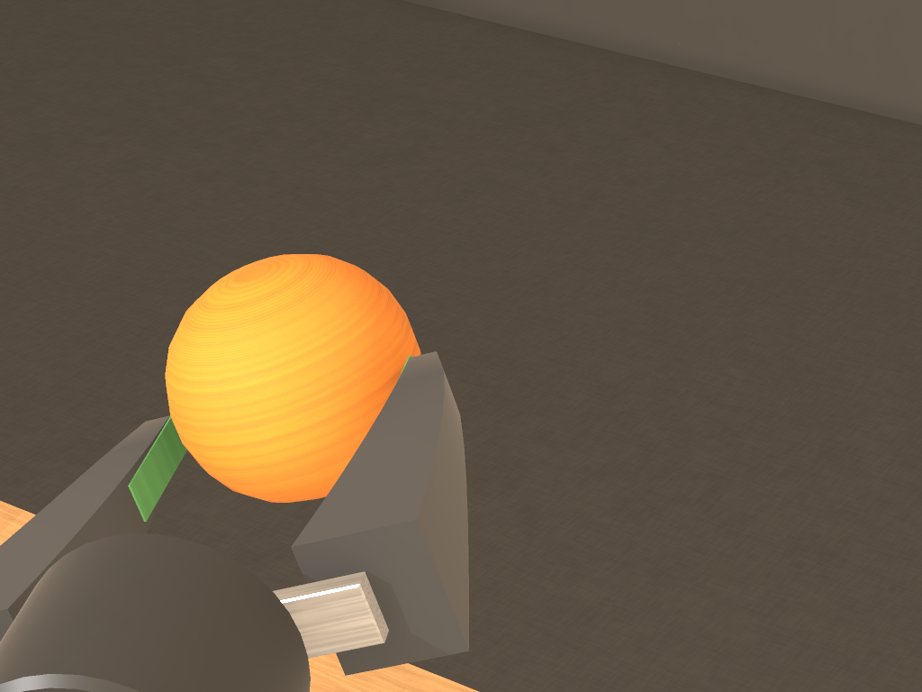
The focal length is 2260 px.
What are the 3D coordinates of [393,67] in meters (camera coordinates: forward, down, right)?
(4.271, -0.526, -0.127)

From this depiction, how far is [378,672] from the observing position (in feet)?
2.764

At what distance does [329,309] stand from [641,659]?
197.2 centimetres

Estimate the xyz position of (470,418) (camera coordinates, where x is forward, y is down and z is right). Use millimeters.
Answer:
(3018, 97, 13)

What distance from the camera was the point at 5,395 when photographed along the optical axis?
3049mm

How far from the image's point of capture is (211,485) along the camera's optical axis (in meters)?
2.843

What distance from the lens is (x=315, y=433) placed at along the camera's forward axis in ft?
1.931

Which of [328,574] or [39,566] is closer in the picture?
[328,574]

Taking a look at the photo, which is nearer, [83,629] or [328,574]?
[83,629]

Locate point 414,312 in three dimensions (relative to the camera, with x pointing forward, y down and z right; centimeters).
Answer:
(330.9, -4.9, -6.8)

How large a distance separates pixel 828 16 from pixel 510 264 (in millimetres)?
971

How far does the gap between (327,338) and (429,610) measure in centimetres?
11.2

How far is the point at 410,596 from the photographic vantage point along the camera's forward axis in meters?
0.497

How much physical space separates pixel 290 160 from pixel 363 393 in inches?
128.69

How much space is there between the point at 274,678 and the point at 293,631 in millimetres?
18

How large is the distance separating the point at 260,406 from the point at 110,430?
95.16 inches

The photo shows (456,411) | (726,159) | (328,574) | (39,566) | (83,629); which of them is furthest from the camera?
(726,159)

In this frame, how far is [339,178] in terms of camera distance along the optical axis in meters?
3.765

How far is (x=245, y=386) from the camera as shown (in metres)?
0.586

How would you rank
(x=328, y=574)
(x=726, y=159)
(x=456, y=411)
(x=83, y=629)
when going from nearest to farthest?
(x=83, y=629), (x=328, y=574), (x=456, y=411), (x=726, y=159)

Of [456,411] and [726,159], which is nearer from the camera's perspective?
[456,411]

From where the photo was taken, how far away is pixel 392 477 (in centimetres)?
52.2

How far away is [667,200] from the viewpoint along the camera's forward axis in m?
3.712
